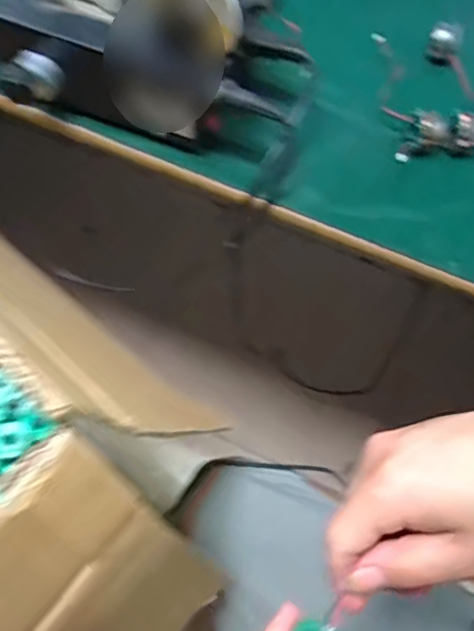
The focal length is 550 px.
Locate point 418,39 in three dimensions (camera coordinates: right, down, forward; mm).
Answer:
(231, -351, 661)

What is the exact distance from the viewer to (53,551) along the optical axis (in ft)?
0.978

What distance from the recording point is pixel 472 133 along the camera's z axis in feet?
1.349

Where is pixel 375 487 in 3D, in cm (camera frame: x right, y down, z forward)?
(6.7, 8.2, 26.7)

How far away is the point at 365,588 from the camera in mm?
280

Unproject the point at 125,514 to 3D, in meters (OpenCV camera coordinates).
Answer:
(-0.063, 0.113, 0.328)

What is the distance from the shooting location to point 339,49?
0.720m

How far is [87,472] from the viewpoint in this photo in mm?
294

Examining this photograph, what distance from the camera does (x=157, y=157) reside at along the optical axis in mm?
428

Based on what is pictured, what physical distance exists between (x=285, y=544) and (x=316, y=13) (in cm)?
63.4

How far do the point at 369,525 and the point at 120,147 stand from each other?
0.325m

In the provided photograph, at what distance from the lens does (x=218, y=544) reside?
55.0cm

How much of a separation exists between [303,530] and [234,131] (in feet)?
1.214

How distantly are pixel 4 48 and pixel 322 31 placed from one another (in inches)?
17.78

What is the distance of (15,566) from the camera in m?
0.289

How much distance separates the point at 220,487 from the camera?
0.596 meters

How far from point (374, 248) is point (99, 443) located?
0.225 metres
